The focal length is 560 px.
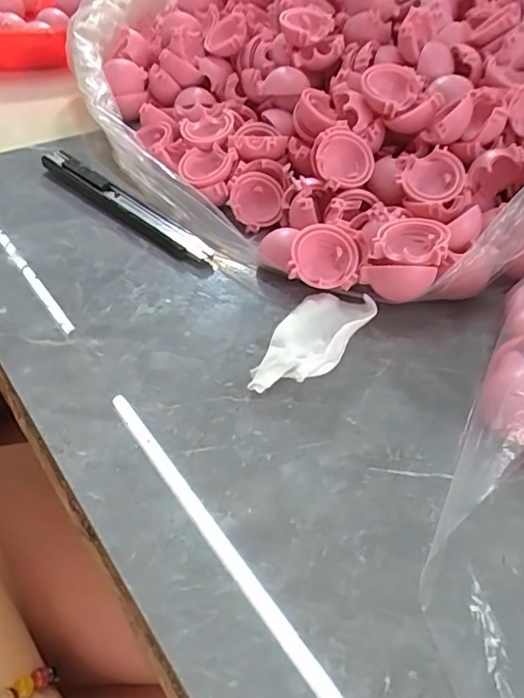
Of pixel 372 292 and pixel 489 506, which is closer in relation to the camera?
pixel 489 506

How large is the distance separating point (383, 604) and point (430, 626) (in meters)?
0.014

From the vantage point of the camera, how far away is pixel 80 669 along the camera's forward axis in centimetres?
27.8

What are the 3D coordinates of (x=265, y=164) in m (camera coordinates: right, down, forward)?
(0.002, -0.096, 0.289)

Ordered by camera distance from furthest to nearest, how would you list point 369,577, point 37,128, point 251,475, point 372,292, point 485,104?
1. point 37,128
2. point 485,104
3. point 372,292
4. point 251,475
5. point 369,577

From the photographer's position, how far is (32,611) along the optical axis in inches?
10.58

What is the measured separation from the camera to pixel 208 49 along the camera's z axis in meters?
0.360

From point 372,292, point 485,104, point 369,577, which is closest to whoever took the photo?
point 369,577

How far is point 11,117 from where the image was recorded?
38.2 centimetres

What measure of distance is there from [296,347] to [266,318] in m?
0.028

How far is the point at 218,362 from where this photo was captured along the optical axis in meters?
0.228

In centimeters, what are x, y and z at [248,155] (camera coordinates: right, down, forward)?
(-0.7, -10.2, 29.4)

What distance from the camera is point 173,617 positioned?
158mm

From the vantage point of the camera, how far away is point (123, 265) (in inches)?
10.57

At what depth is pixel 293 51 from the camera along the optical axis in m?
0.322

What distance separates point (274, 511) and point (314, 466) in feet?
0.074

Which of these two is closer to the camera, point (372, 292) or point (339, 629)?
point (339, 629)

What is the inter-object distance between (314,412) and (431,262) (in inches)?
3.17

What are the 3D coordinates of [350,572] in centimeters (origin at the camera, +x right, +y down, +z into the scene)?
(2.7, 6.8, 16.9)

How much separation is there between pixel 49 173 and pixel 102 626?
0.244 m

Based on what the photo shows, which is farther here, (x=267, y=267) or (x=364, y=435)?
(x=267, y=267)

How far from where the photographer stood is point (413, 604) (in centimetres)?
16.2

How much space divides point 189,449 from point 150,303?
3.23 inches
